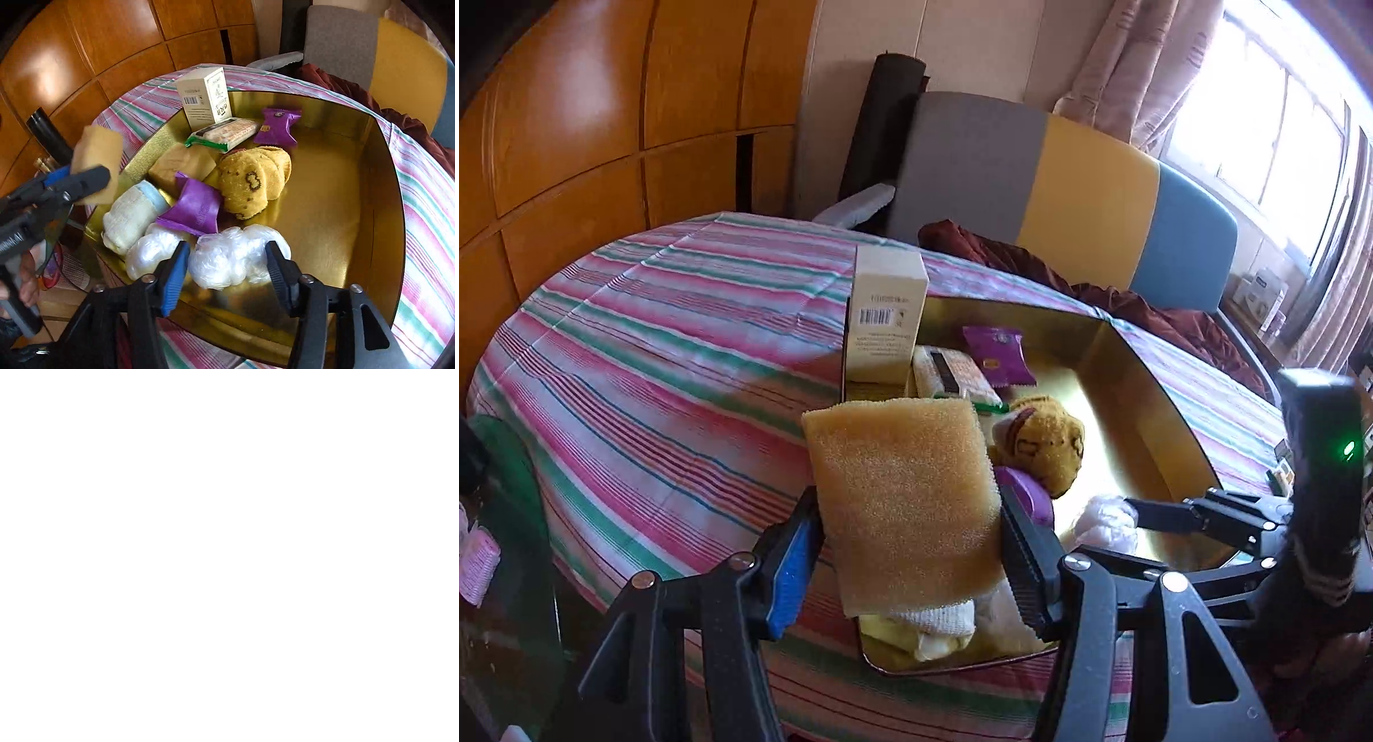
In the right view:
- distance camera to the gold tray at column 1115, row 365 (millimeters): 327
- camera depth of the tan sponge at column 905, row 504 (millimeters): 98
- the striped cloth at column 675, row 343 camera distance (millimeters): 284
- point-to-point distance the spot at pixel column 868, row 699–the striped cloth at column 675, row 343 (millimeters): 330
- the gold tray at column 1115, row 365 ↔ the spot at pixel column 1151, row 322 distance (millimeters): 262
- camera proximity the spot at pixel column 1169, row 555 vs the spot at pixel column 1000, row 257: spot at pixel column 1169, row 555
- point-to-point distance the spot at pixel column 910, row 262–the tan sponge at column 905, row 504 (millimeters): 187
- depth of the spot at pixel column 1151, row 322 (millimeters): 493
